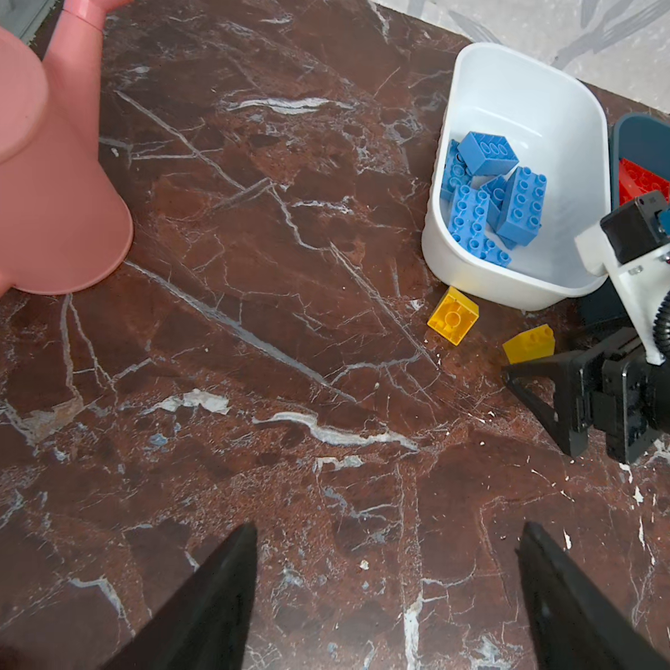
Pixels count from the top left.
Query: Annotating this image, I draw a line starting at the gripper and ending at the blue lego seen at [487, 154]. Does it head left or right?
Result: Right.
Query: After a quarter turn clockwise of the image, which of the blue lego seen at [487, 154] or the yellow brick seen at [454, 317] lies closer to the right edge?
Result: The blue lego.
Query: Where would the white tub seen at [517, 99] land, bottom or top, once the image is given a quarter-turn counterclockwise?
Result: Top.
